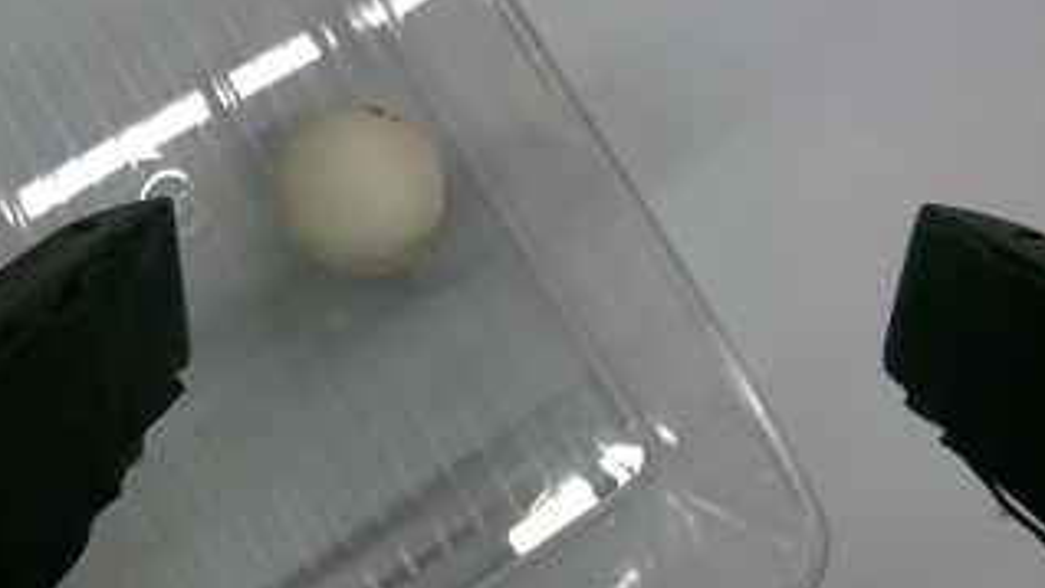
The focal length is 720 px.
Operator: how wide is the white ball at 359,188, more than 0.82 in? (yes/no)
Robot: Yes
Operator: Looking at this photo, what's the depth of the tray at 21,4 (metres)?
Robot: ~0.190 m
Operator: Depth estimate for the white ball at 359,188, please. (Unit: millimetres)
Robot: ~169 mm
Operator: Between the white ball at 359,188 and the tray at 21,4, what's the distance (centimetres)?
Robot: ~10.9 cm
